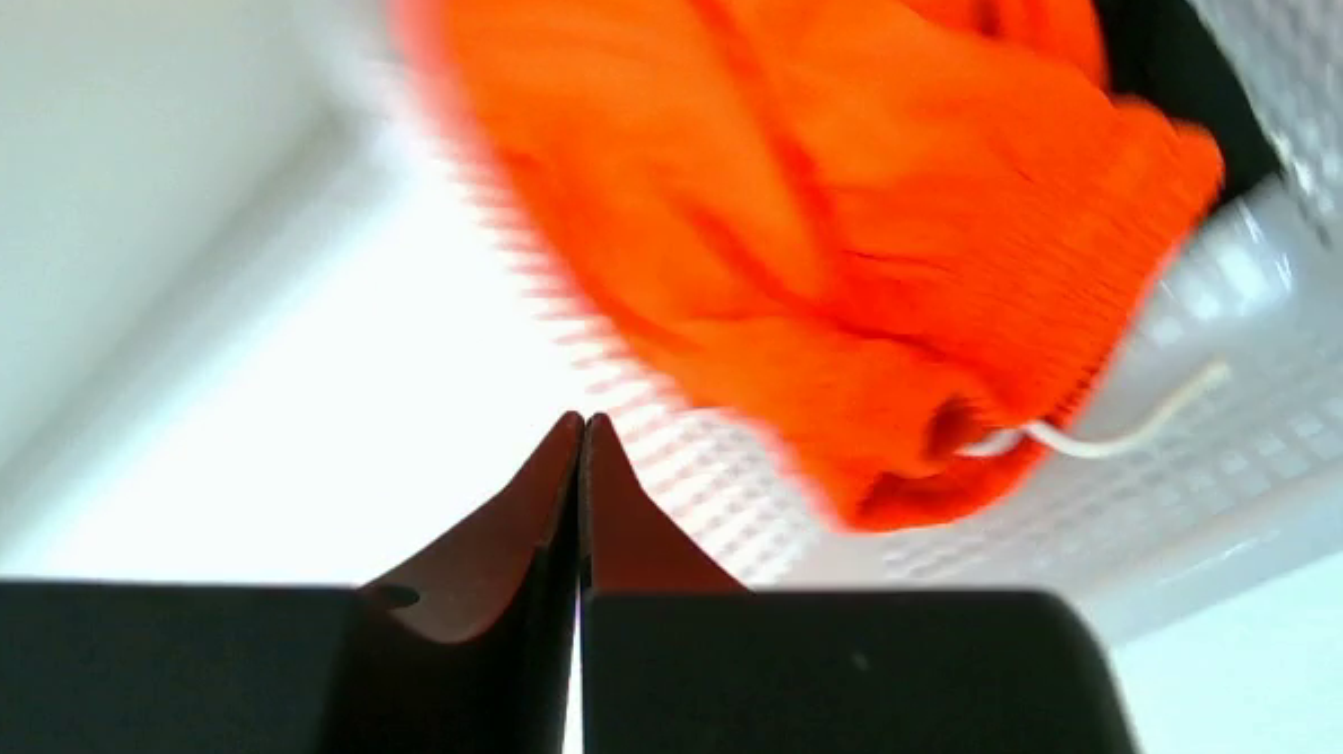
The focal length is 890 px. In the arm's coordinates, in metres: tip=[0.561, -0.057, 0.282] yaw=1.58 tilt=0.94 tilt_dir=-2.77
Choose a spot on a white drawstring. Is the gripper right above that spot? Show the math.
White drawstring: pixel (1086, 448)
Spot straight below the gripper: (819, 368)
Error right in the picture ≈ 0.085 m
Error up in the picture ≈ -0.030 m
Picture right, in the arm's axes = (cos(yaw), sin(yaw)) = (cos(1.58), sin(1.58)) = (-0.009, 1.000)
Picture up, in the arm's axes = (-sin(yaw), cos(yaw)) = (-1.000, -0.009)
Move = error right × picture right + error up × picture up = 0.085 × (-0.009, 1.000) + (-0.030) × (-1.000, -0.009) = (0.029, 0.085) m
Goal = tip + move = (0.561, -0.057) + (0.029, 0.085) = (0.590, 0.028) m
Length of the move = √(0.029² + 0.085²) = 0.090 m
Lined up (within 0.02 m)? 0.090 ≥ 0.02, so no
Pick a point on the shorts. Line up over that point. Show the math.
Shorts: pixel (802, 159)
Spot straight below the gripper: (819, 368)
Error right in the picture ≈ -0.006 m
Error up in the picture ≈ 0.070 m
Picture right, in the arm's axes = (cos(yaw), sin(yaw)) = (cos(1.58), sin(1.58)) = (-0.009, 1.000)
Picture up, in the arm's axes = (-sin(yaw), cos(yaw)) = (-1.000, -0.009)
Move = error right × picture right + error up × picture up = -0.006 × (-0.009, 1.000) + 0.070 × (-1.000, -0.009) = (-0.070, -0.007) m
Goal = tip + move = (0.561, -0.057) + (-0.070, -0.007) = (0.491, -0.064) m
Length of the move = √((-0.070)² + (-0.007)²) = 0.070 m
Lined up already (within 0.02 m)? 0.070 ≥ 0.02, so no
